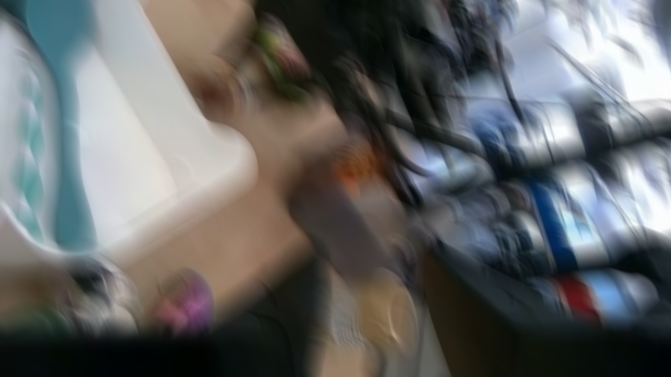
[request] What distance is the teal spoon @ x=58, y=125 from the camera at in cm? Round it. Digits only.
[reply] 20
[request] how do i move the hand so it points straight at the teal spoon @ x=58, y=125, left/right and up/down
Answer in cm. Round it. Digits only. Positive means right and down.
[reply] -18, -2
